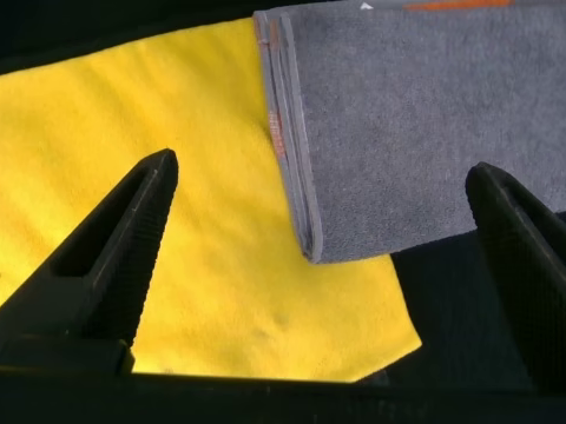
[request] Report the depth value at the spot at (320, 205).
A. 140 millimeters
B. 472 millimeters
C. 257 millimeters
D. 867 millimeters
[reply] C. 257 millimeters
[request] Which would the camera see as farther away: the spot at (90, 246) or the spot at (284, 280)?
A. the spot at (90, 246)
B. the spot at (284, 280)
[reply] B. the spot at (284, 280)
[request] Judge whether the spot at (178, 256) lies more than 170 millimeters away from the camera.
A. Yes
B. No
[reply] A. Yes
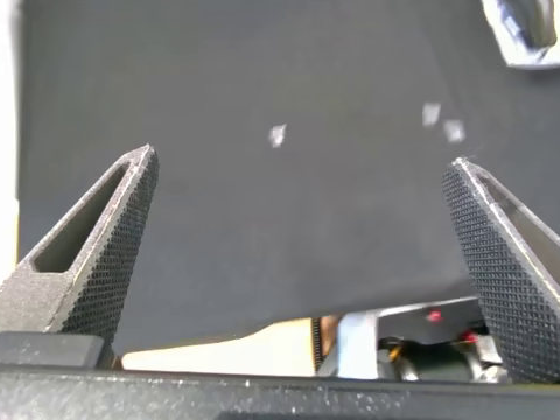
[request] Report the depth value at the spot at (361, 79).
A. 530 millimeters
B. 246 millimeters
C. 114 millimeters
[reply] A. 530 millimeters
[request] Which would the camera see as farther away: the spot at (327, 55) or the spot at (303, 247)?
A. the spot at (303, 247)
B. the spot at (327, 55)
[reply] B. the spot at (327, 55)
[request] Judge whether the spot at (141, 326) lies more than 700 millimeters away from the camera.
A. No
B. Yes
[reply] A. No
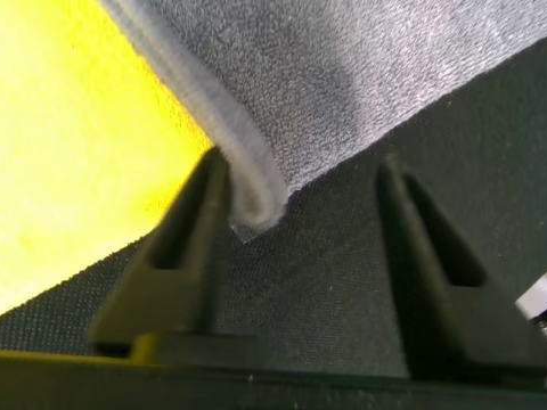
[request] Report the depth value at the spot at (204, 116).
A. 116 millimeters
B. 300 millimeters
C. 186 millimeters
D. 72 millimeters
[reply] A. 116 millimeters
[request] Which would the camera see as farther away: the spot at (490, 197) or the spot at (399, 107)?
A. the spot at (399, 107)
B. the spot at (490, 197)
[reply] B. the spot at (490, 197)
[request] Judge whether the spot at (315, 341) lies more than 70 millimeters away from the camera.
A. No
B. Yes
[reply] B. Yes
